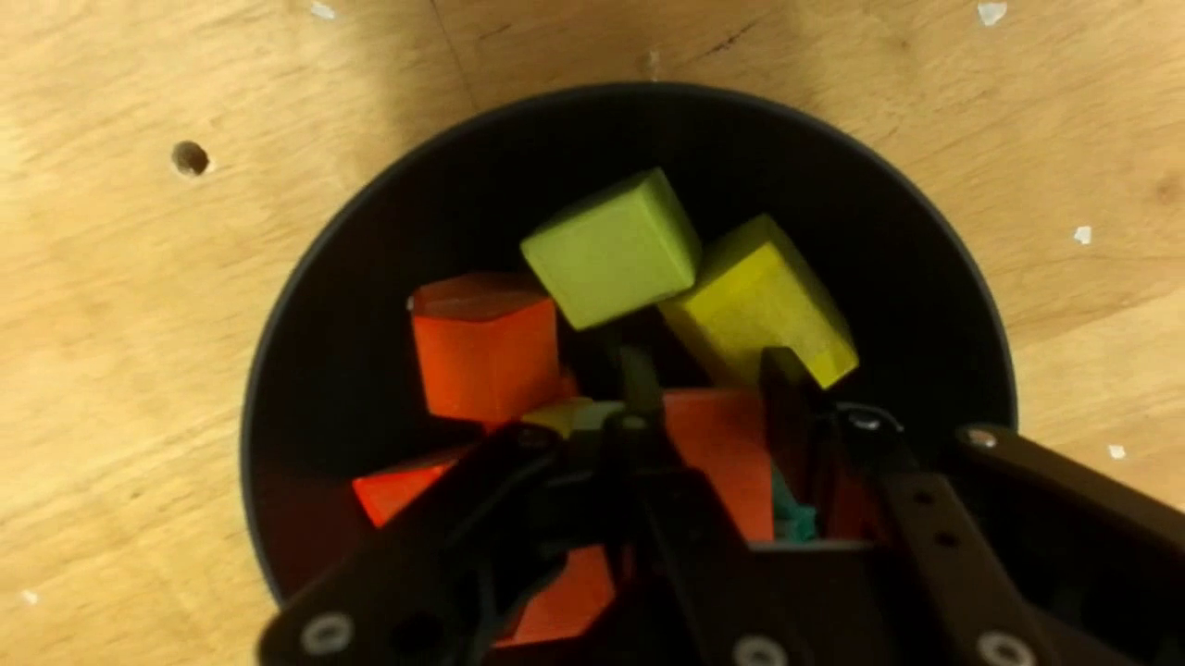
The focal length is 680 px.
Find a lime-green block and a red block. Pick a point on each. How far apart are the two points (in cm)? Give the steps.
Lime-green block: pixel (611, 255), depth: about 16.1 cm
Red block: pixel (483, 313), depth: about 16.5 cm
Difference across the image: about 3.4 cm
Depth difference = 16.5 - 16.1 = 0.4 cm
Total distance = sqrt(difference across the image^2 + depth difference^2) = sqrt(3.4^2 + 0.4^2) = 3.4 cm
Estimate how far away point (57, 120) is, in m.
0.185
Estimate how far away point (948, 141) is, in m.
0.196
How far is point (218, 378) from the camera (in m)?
0.207
